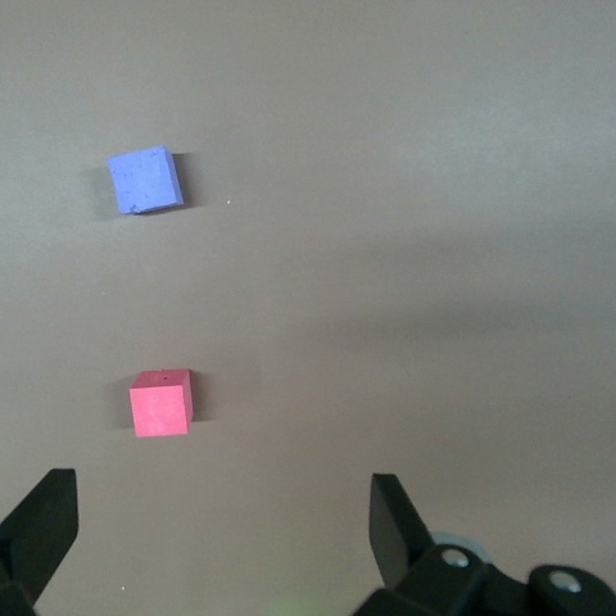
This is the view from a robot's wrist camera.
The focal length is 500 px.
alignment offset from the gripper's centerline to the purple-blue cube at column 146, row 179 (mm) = 103 left, 170 up
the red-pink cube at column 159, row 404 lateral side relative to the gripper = left
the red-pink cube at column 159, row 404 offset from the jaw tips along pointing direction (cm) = 39.3
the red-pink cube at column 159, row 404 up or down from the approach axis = down
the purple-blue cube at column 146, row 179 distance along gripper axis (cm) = 36.6
